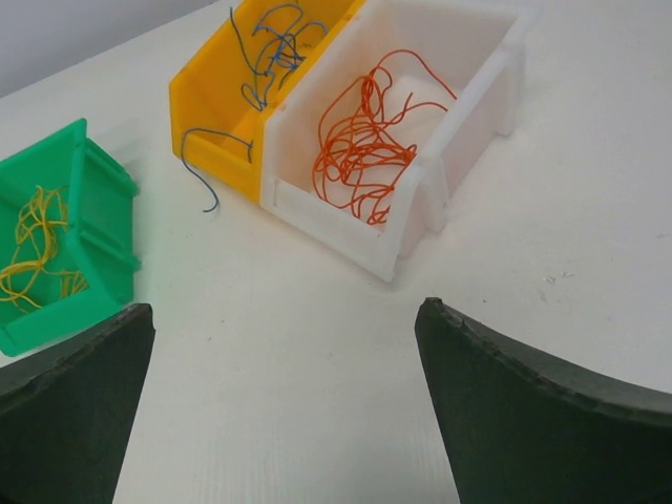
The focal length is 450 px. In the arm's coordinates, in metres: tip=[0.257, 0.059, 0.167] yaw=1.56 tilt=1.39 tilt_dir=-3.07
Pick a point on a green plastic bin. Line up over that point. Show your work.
Green plastic bin: pixel (103, 265)
Where the gripper would land: (382, 393)
Offset right in the image ≈ -0.204 m
Offset up in the image ≈ 0.107 m
Image right, in the arm's axes = (cos(yaw), sin(yaw)) = (cos(1.56), sin(1.56)) = (0.011, 1.000)
Image up, in the arm's axes = (-sin(yaw), cos(yaw)) = (-1.000, 0.011)
Move = offset right × image right + offset up × image up = -0.204 × (0.011, 1.000) + 0.107 × (-1.000, 0.011) = (-0.109, -0.203) m
New position = tip + move = (0.257, 0.059) + (-0.109, -0.203) = (0.148, -0.144) m
Distance to move = √((-0.109)² + (-0.203)²) = 0.230 m
Lined up before the move (within 0.02 m)? 0.230 ≥ 0.02, so no
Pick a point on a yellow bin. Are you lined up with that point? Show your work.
Yellow bin: pixel (224, 99)
Where the gripper would land: (382, 393)
Offset right in the image ≈ -0.109 m
Offset up in the image ≈ 0.260 m
Image right, in the arm's axes = (cos(yaw), sin(yaw)) = (cos(1.56), sin(1.56)) = (0.011, 1.000)
Image up, in the arm's axes = (-sin(yaw), cos(yaw)) = (-1.000, 0.011)
Move = offset right × image right + offset up × image up = -0.109 × (0.011, 1.000) + 0.260 × (-1.000, 0.011) = (-0.261, -0.106) m
New position = tip + move = (0.257, 0.059) + (-0.261, -0.106) = (-0.004, -0.047) m
Distance to move = √((-0.261)² + (-0.106)²) = 0.282 m
Lined up (within 0.02 m)? 0.282 ≥ 0.02, so no
